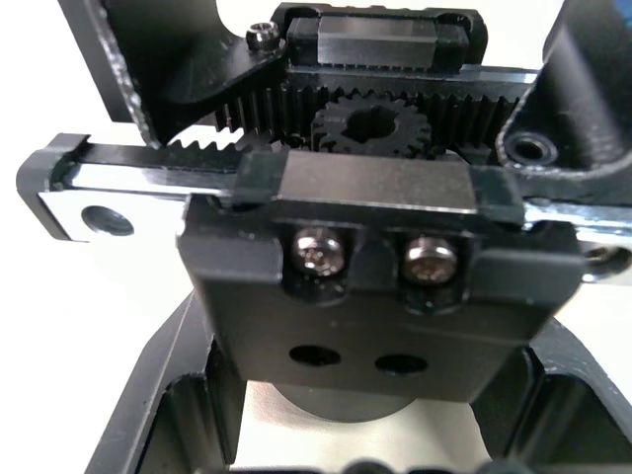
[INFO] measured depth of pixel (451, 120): 7 cm
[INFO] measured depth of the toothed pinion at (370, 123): 7 cm
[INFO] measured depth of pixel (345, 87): 7 cm
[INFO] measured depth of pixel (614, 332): 9 cm
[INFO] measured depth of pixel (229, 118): 7 cm
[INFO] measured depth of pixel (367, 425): 9 cm
